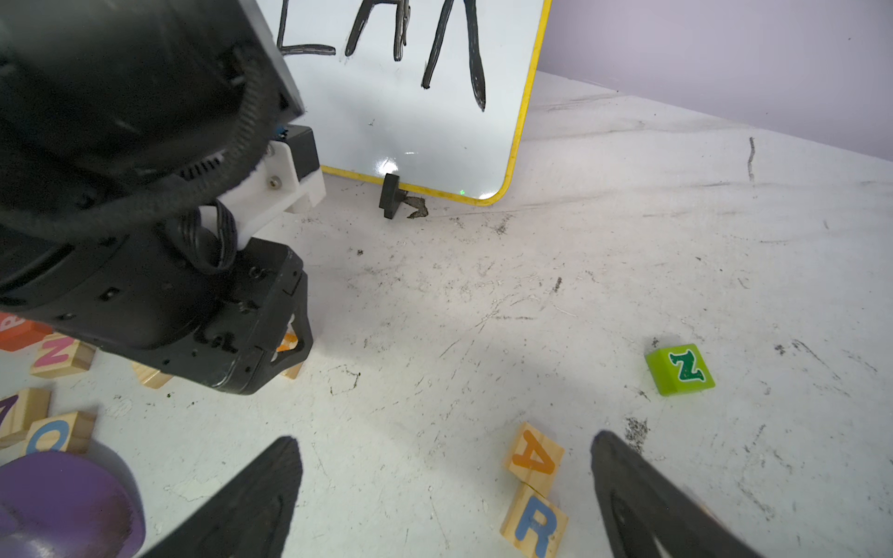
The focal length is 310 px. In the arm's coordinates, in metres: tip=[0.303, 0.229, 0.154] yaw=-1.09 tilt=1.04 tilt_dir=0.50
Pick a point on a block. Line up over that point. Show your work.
Block: pixel (534, 456)
Going straight down, the gripper lands at: (447, 472)
Gap right in the picture ≈ 0.057 m
Gap up in the picture ≈ 0.009 m
Picture right, in the arm's axes = (cos(yaw), sin(yaw)) = (cos(-1.09), sin(-1.09)) = (0.462, -0.887)
Picture up, in the arm's axes = (-sin(yaw), cos(yaw)) = (0.887, 0.462)
Move = gap right × picture right + gap up × picture up = 0.057 × (0.462, -0.887) + 0.009 × (0.887, 0.462) = (0.034, -0.046) m
Goal = tip + move = (0.303, 0.229) + (0.034, -0.046) = (0.337, 0.183) m
Distance to move = √(0.034² + (-0.046)²) = 0.057 m
Lined up before moving (within 0.02 m)? 0.057 ≥ 0.02, so no
